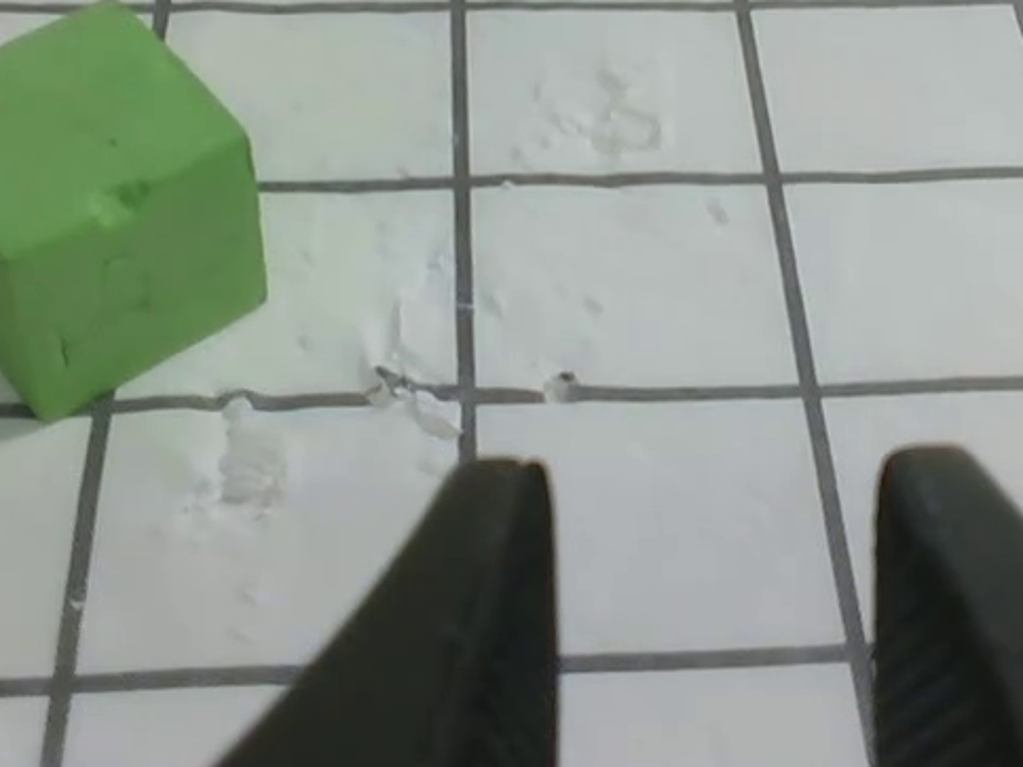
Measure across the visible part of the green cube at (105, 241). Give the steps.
Actual span ≈ 4.6 cm
Endpoints: (7, 45), (164, 358)
Span in the image = sqrt((164 - 7)^2 + (358 - 45)^2) = 350 px
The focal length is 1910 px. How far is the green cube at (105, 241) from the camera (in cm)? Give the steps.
Depth = focal length * actual span / span in the image = 1910 * 4.6 / 350 = 25.1 cm
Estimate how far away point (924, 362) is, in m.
0.270
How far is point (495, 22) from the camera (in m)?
0.314
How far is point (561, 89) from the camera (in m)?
0.304
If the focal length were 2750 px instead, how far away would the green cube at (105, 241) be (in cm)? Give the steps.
Depth = focal length * actual span / span in the image = 2750 * 4.6 / 350 = 36.1 cm
